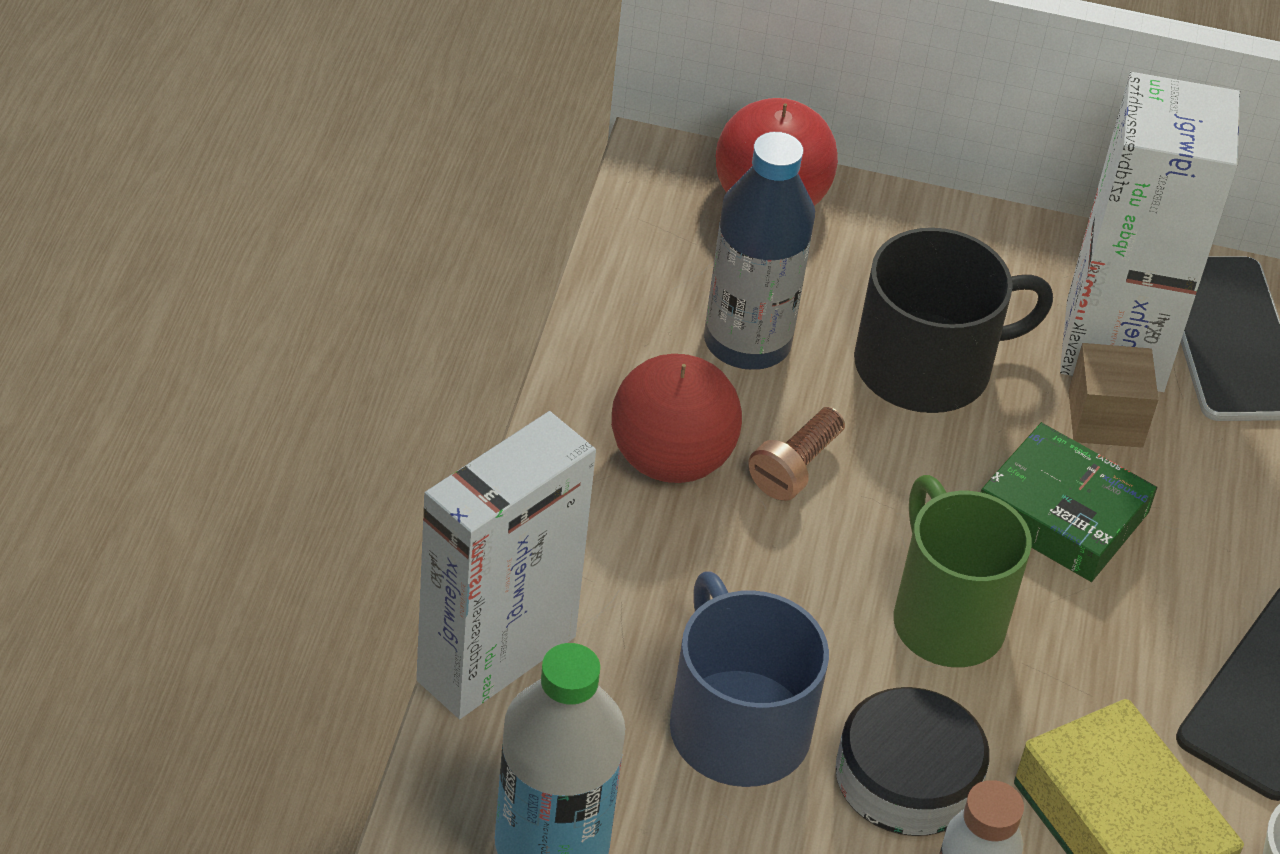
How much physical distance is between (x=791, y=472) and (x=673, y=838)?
264mm

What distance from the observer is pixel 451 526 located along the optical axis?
152.0cm

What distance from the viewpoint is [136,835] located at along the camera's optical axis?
2.38 m

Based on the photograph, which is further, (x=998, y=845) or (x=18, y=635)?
(x=18, y=635)

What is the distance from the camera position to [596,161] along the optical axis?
117.74 inches

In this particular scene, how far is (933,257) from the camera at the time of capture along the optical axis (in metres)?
1.85

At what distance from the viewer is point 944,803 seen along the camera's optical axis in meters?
1.58

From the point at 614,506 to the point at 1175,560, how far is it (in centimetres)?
35.2

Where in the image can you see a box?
[1153,219]

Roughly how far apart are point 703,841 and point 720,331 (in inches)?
14.96

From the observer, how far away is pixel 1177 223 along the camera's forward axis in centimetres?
175.0

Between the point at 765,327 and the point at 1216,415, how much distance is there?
0.30m

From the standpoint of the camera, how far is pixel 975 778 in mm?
1592

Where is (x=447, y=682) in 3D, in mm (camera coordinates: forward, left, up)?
(1618, 110, -147)

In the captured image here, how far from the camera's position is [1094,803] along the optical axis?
1.58 meters

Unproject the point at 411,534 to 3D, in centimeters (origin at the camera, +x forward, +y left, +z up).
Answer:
(262.3, 21.2, -10.0)

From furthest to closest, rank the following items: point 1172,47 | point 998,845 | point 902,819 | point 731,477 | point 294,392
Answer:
point 294,392 → point 1172,47 → point 731,477 → point 902,819 → point 998,845

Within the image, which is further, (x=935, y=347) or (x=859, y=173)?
(x=859, y=173)

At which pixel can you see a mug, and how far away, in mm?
(940, 294), 1869 mm
